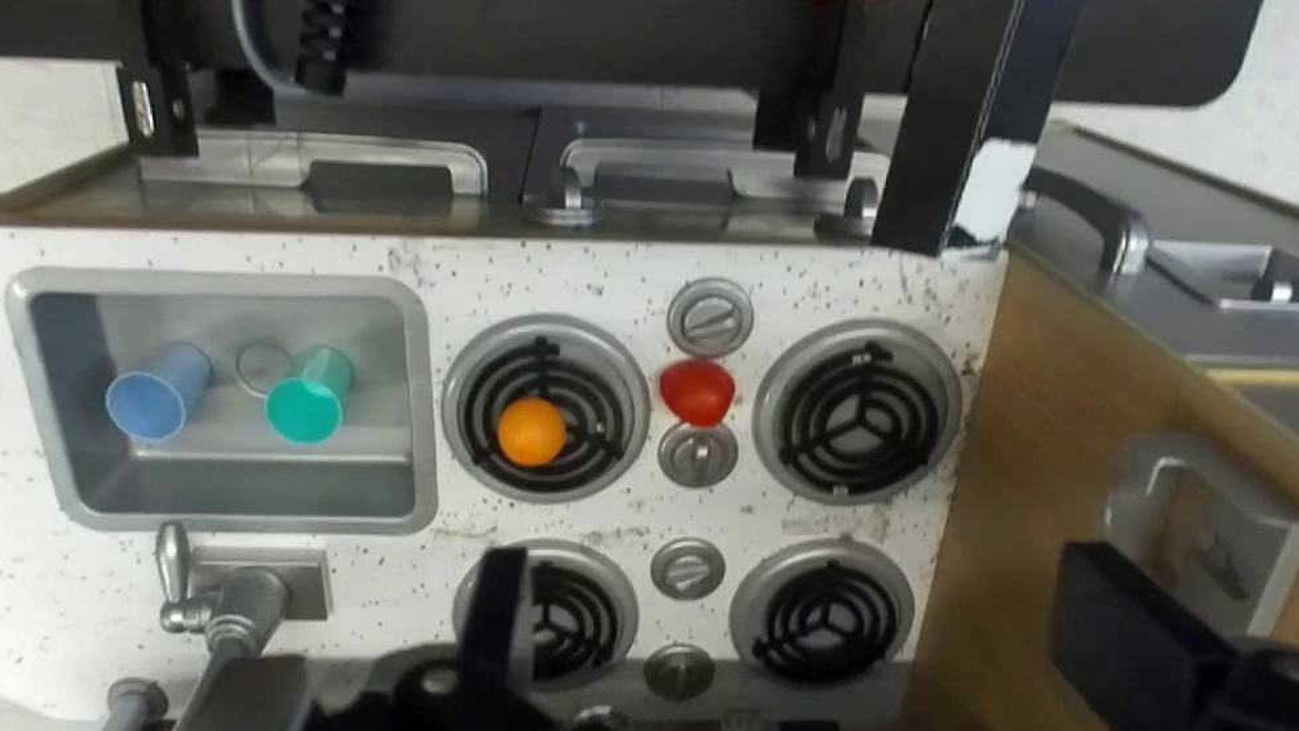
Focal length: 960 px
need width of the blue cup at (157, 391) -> 45 mm
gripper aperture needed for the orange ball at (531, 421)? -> 42 mm
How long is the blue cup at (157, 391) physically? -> 75 mm
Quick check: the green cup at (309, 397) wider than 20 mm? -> yep
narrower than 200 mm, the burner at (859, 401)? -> yep
